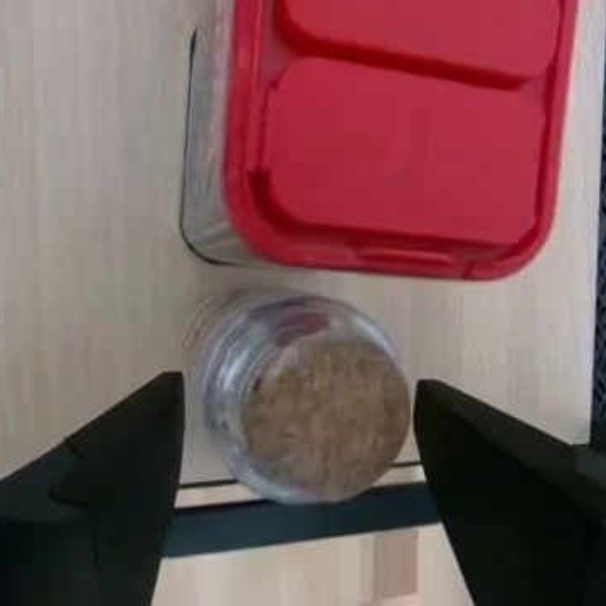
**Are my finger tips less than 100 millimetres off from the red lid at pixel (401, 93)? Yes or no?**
Yes.

